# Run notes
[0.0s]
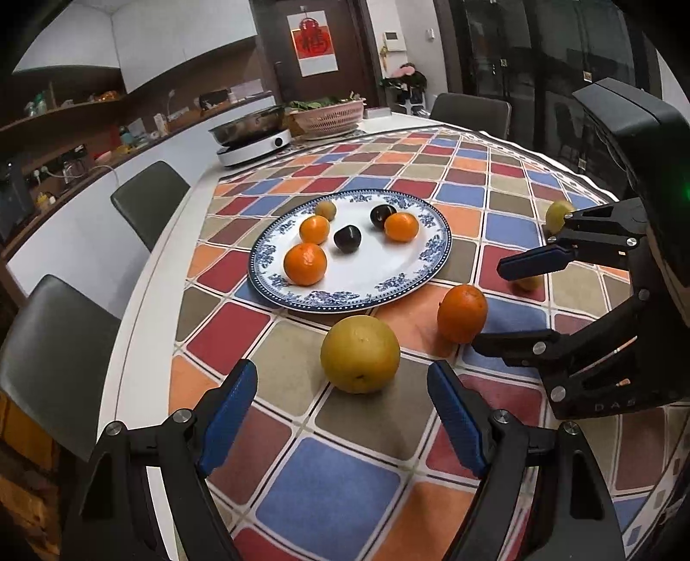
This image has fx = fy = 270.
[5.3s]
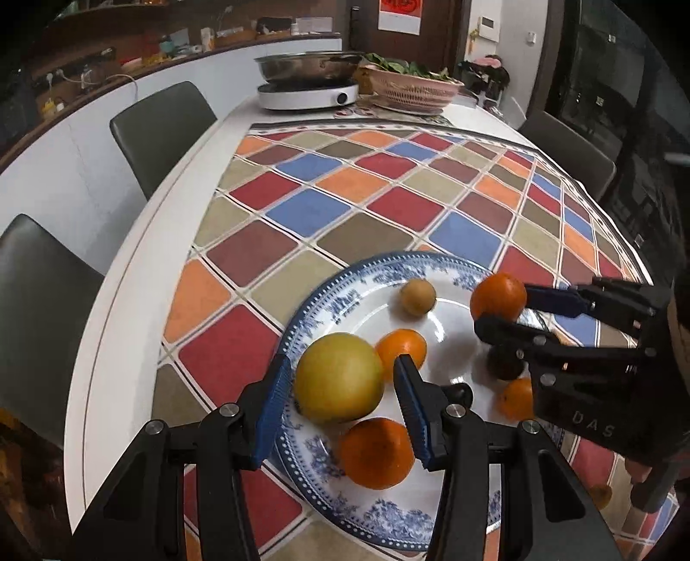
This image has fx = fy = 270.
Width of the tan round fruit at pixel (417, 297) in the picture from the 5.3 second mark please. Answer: 2.7 cm
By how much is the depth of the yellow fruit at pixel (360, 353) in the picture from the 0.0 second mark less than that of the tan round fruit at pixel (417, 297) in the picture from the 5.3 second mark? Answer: 3.9 cm
